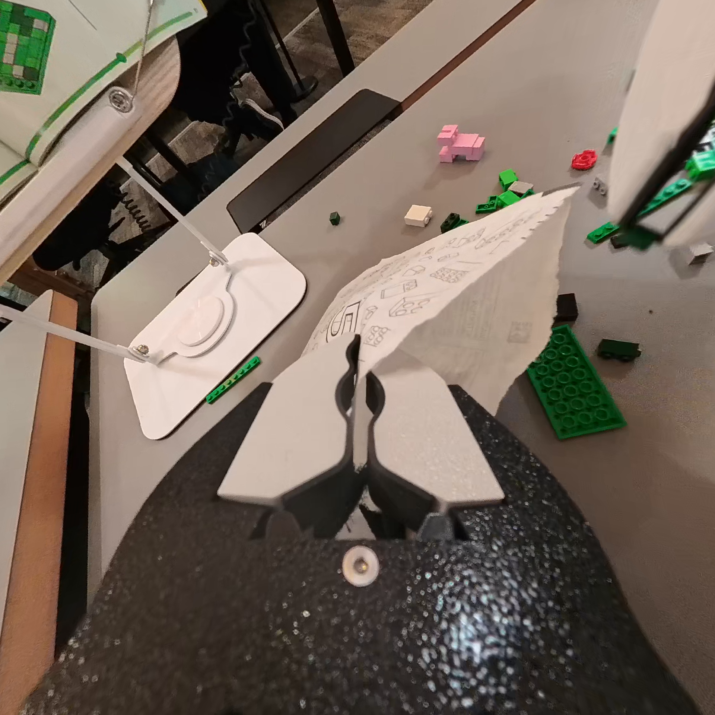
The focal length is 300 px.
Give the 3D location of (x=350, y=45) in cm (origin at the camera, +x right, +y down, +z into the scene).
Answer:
(-4.8, -231.0, 221.9)

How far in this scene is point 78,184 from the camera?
0.662ft

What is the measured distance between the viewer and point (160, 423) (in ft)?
0.977

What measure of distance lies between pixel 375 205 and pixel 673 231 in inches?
10.74

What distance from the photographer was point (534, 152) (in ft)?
0.844

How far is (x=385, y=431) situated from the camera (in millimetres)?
79

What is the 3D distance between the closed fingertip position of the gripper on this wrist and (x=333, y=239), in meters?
0.207

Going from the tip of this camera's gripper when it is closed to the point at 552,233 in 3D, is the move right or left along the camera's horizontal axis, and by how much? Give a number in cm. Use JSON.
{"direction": "right", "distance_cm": 7.9}

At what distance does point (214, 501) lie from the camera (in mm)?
63

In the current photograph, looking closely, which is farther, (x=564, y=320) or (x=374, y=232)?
(x=374, y=232)

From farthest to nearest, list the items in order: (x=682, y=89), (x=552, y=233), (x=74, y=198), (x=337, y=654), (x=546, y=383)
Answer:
(x=74, y=198), (x=546, y=383), (x=552, y=233), (x=682, y=89), (x=337, y=654)

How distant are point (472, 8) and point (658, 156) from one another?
523 millimetres

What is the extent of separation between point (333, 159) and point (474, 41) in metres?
0.215

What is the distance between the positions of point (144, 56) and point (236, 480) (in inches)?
11.45

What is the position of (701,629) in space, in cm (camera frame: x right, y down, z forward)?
(14.1, 11.2, 12.3)

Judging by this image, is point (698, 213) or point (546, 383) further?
point (546, 383)

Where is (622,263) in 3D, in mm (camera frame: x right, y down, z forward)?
(171, -61, 193)

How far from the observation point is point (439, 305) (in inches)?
4.28

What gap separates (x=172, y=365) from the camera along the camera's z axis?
0.327m

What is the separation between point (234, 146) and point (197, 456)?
2470mm

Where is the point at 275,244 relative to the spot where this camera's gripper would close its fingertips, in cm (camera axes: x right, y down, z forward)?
(-9.7, -12.4, 20.8)

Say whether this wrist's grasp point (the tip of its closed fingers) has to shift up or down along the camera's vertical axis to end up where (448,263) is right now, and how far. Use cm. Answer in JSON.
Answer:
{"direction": "up", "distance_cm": 3.2}

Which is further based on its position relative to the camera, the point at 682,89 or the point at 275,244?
the point at 275,244

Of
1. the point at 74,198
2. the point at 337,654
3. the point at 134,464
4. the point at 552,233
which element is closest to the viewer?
the point at 337,654

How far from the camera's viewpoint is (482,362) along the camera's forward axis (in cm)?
12.3

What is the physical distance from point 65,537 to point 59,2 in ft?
1.340

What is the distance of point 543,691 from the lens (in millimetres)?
38
